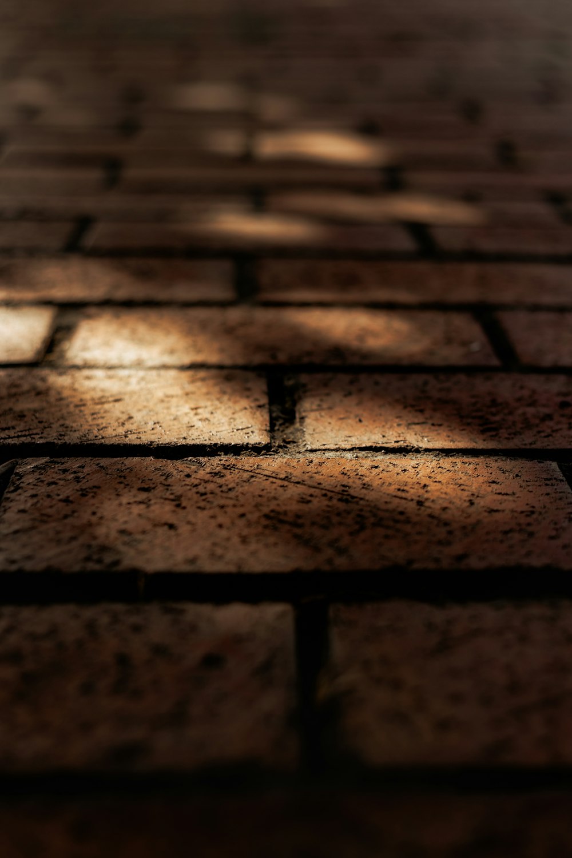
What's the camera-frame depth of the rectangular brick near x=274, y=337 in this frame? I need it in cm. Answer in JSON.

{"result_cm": 42.8}

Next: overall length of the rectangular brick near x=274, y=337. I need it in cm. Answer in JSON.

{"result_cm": 19.5}

